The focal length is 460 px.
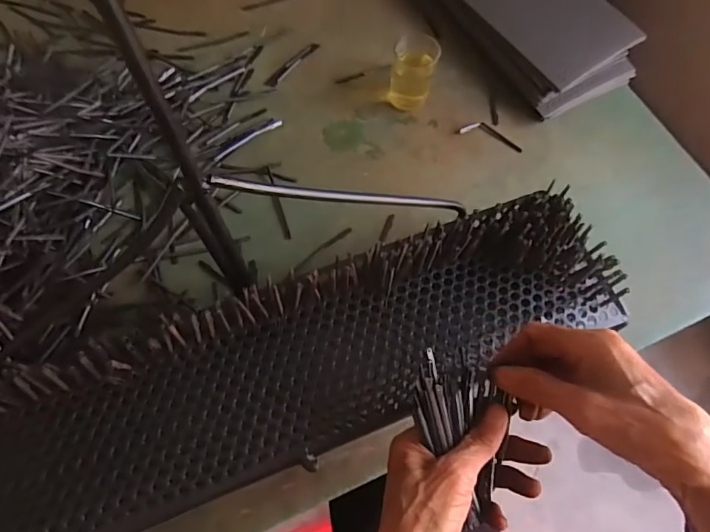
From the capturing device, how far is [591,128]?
60.1 cm

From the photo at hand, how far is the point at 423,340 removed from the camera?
15.39 inches

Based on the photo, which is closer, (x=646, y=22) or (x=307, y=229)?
(x=307, y=229)

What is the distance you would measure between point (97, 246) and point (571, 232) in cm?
46.9

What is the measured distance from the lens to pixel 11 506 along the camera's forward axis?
33.0cm

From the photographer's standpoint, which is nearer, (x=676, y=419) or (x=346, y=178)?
(x=676, y=419)

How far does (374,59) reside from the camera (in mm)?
625

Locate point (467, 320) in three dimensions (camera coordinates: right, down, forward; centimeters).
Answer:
(9.7, 4.7, 40.0)

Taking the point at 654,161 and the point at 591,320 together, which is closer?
the point at 591,320

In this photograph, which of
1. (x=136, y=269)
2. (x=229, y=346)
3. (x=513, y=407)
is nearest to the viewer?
(x=513, y=407)

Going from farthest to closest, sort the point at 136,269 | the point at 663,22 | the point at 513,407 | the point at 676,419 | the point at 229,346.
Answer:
the point at 663,22, the point at 136,269, the point at 229,346, the point at 513,407, the point at 676,419

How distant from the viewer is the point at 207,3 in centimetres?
66.5

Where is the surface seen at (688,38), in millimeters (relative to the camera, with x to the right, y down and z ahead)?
(947, -648, 1315)

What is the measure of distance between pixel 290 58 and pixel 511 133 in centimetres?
31.1

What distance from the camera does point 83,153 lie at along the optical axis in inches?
19.61

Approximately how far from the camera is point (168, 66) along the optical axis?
602 millimetres

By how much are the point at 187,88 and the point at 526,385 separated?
1.721 feet

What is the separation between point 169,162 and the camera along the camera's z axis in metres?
0.539

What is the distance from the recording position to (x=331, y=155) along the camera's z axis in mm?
561

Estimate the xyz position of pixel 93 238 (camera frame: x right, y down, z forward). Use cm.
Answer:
(-27.5, -2.9, 48.8)

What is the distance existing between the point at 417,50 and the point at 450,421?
43.7 centimetres

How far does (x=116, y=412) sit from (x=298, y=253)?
0.232 m

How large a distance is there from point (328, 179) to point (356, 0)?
0.987 feet
